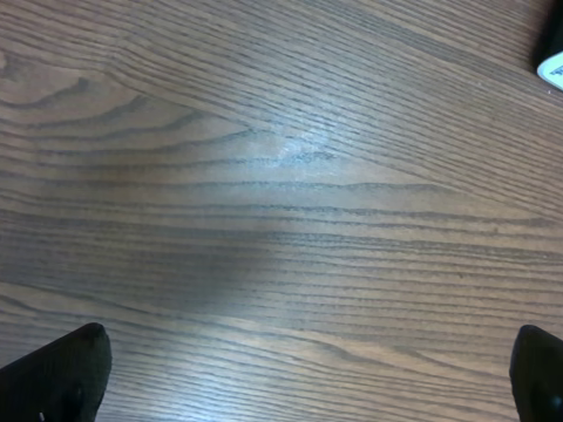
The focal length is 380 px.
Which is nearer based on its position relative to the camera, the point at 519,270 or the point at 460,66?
the point at 460,66

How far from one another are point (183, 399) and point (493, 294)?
0.771 feet

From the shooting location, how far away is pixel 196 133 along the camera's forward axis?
0.230 meters

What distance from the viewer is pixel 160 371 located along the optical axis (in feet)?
0.800

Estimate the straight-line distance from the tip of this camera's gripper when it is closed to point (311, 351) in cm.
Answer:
17.7

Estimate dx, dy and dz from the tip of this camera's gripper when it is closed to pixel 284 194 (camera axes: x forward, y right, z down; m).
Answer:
(0.148, -0.003, -0.045)

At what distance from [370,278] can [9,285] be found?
0.715 ft

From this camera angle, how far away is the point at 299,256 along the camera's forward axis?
0.250 meters

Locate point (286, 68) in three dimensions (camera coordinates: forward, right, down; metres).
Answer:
(0.234, 0.004, -0.087)

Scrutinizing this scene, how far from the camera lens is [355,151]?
24.8cm

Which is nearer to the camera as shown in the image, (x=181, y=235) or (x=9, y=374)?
(x=9, y=374)

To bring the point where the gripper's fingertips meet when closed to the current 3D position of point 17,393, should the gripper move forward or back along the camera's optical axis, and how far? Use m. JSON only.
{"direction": "back", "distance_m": 0.029}

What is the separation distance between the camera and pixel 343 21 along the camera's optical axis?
0.236 metres

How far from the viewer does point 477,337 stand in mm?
284

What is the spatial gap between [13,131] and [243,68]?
130 millimetres

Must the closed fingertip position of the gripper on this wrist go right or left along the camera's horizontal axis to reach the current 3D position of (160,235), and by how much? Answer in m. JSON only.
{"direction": "left", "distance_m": 0.078}

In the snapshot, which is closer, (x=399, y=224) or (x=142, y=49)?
(x=142, y=49)

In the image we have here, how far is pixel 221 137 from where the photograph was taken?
23.3 centimetres

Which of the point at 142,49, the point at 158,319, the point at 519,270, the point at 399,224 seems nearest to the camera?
the point at 142,49

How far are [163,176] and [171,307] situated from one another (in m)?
0.081

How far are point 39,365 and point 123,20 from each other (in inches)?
7.90

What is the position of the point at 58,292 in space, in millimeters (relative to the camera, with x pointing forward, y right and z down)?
(228, -129, 47)

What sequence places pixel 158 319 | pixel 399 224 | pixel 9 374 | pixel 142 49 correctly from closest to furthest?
pixel 9 374 → pixel 142 49 → pixel 158 319 → pixel 399 224

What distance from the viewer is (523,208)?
27.6 cm

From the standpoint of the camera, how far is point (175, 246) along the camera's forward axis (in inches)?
9.29

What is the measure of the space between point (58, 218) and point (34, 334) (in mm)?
70

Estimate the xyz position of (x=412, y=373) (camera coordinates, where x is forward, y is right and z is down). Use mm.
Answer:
(277, 98, 121)
